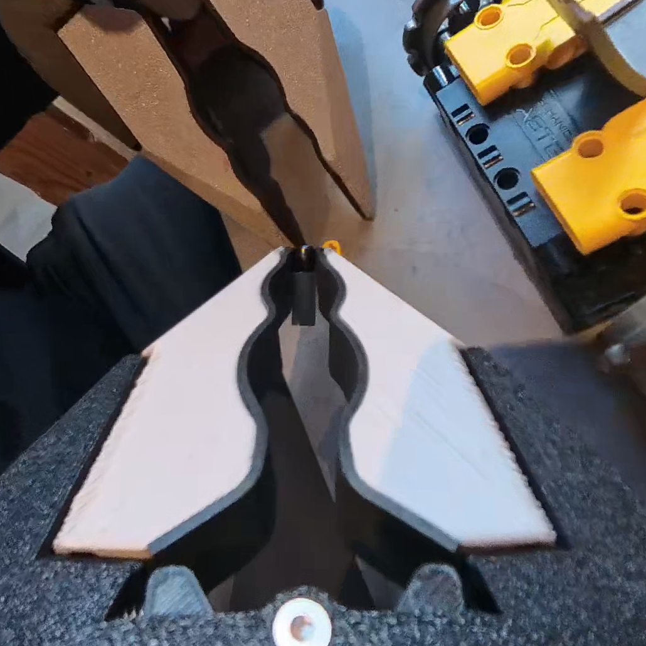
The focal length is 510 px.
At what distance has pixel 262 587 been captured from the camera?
173mm

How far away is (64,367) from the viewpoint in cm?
28.0

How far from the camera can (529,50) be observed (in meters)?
0.123

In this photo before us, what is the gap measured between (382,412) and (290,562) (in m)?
0.102

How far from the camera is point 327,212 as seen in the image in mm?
186

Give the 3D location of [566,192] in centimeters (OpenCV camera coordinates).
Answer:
(5.1, -2.8, 10.9)

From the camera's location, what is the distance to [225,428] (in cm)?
8.0

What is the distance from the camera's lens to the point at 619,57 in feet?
0.309

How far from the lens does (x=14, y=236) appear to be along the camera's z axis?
1.600 metres

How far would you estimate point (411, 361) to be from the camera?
0.095 m

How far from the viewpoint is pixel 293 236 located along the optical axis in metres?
0.174

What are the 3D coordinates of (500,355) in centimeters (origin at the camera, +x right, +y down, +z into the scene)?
(4.9, 0.9, 14.4)

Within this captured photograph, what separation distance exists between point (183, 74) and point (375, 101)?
7.5cm

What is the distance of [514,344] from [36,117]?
982mm

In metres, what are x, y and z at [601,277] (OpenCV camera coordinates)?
(0.062, -0.010, 0.115)
